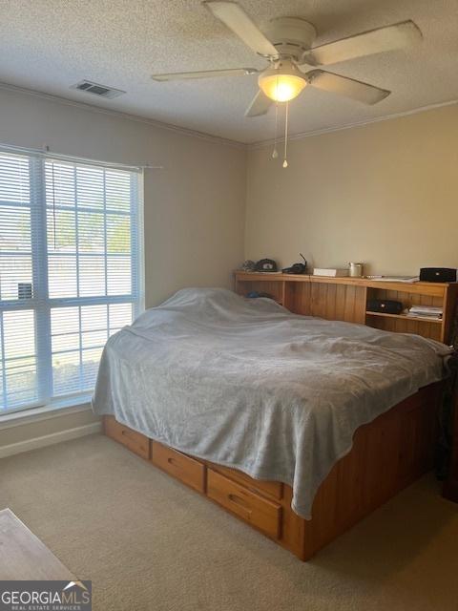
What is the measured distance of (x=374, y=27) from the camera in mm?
2025

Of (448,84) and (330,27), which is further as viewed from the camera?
(448,84)

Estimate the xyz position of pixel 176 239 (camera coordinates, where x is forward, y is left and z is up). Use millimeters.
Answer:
(3844, 473, 604)

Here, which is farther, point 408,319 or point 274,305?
point 274,305

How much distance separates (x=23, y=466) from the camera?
2.83 metres

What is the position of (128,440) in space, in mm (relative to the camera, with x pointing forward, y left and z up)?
(3068, 732, -981)

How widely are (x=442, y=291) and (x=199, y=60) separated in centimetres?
208

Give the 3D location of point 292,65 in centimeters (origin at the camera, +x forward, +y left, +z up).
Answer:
(189, -28, 107)

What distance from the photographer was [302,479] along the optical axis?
5.95ft

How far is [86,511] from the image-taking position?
2.35 meters

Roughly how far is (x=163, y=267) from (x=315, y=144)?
1757 millimetres

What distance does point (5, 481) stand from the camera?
8.62 ft

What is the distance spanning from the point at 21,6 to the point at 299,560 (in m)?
2.82

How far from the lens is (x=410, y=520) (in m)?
2.30

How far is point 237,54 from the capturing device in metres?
2.30

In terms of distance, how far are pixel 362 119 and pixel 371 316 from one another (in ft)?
5.21

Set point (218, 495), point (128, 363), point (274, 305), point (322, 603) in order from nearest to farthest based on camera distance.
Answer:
point (322, 603)
point (218, 495)
point (128, 363)
point (274, 305)

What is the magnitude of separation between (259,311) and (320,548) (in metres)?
2.01

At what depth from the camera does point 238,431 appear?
2.15 m

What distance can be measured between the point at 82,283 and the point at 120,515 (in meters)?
1.75

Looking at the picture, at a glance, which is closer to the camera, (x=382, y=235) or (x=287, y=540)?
(x=287, y=540)

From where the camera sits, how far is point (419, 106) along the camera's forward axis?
10.1ft

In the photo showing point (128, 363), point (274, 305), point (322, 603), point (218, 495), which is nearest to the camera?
point (322, 603)
